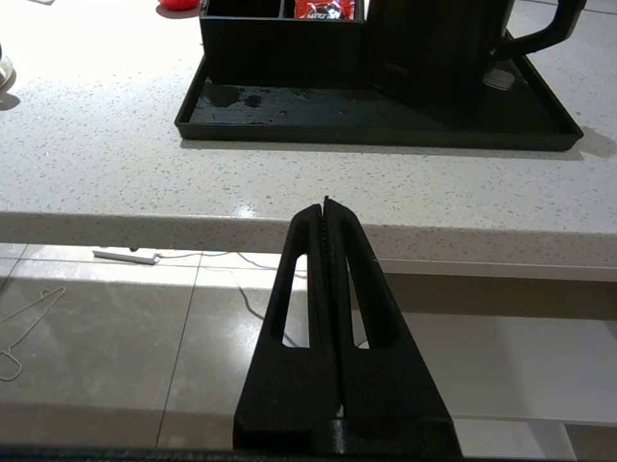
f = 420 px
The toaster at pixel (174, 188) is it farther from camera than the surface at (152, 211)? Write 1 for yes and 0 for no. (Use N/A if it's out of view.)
N/A

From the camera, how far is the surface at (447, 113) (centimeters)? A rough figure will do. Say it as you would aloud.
Forty centimetres.

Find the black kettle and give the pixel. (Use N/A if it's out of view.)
(429, 45)

